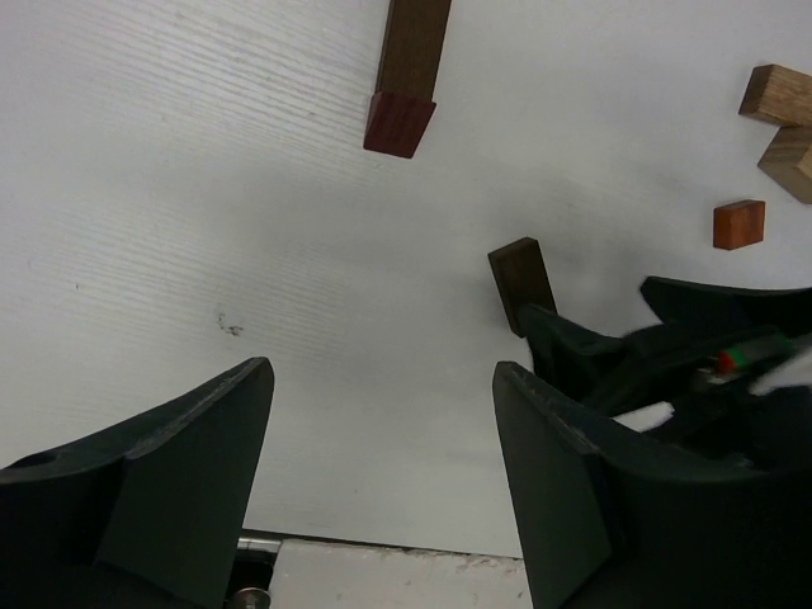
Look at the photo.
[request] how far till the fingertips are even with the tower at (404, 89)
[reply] 0.166 m
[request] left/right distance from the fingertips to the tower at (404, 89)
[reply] 0.006 m to the right
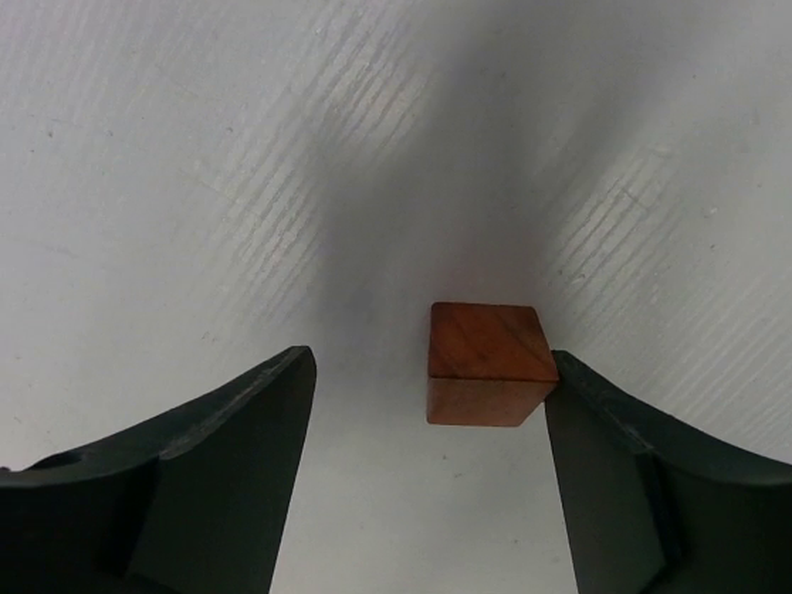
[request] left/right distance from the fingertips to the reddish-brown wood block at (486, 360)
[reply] 0.015 m to the right
